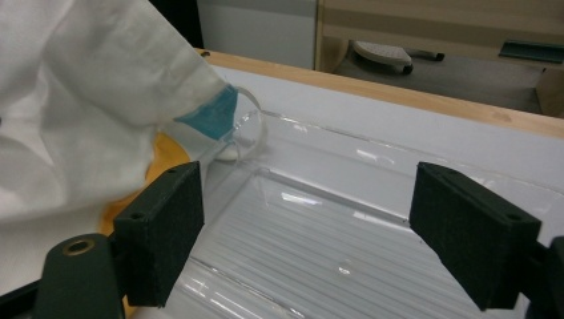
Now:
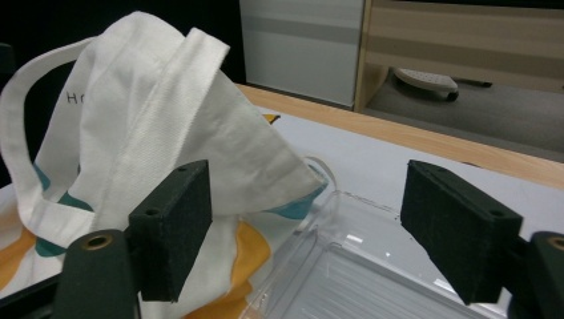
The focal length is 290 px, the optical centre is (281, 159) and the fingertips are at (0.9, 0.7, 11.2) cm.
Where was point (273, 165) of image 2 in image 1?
[176, 63]
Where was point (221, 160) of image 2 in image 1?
[123, 56]
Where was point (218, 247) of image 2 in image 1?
[134, 152]
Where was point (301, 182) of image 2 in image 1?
[205, 81]
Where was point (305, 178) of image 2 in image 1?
[209, 77]
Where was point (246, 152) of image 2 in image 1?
[148, 49]
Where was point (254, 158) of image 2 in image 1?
[157, 56]
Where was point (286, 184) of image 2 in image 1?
[192, 84]
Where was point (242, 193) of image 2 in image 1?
[151, 94]
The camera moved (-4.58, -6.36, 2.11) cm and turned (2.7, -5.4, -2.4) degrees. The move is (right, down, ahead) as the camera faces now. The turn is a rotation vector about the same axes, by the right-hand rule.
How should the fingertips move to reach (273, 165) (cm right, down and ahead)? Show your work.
Match in image 1: (176, 63)
Lens distortion: small
With the camera's turn undone = (176, 63) rotated by (-2.7, 5.4, 2.4) degrees = (211, 77)
Disparity in y = 77 - 165 = -88 px
Pixels from centre = 77 - 159 = -82 px
Depth = (focal length * move down - pixels from centre * move ahead) / disparity = (290 * (-6.36) - (-82) * 2.11) / (-88) = (-1844.4 - (-173.02)) / (-88) = -1671.38 / (-88) = 19.0 cm
Right of the camera = (x - centre x) * depth / focal length = (273 - 281) * 19.0 / 290 = -0.5 cm
Down from the camera = (y - centre y) * depth / focal length = (165 - 159) * 19.0 / 290 = 0.4 cm
From the fingertips = (right, down, depth) - fingertips = (-0.5, 0.4, 19.0) - (0.9, 0.7, 11.2) = (-1.4, -0.3, 7.8) cm
Between the fingers? no
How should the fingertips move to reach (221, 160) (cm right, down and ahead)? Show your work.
Match in image 1: (123, 56)
Lens distortion: small
With the camera's turn undone = (123, 56) rotated by (-2.7, 5.4, 2.4) degrees = (163, 70)
Disparity in y = 70 - 160 = -90 px
Pixels from centre = 70 - 159 = -89 px
Depth = (focal length * move down - pixels from centre * move ahead) / disparity = (290 * (-6.36) - (-89) * 2.11) / (-90) = (-1844.4 - (-187.79)) / (-90) = -1656.61 / (-90) = 18.4 cm
Right of the camera = (x - centre x) * depth / focal length = (221 - 281) * 18.4 / 290 = -3.8 cm
Down from the camera = (y - centre y) * depth / focal length = (160 - 159) * 18.4 / 290 = 0.1 cm
From the fingertips = (right, down, depth) - fingertips = (-3.8, 0.1, 18.4) - (0.9, 0.7, 11.2) = (-4.7, -0.6, 7.2) cm
Between the fingers? no
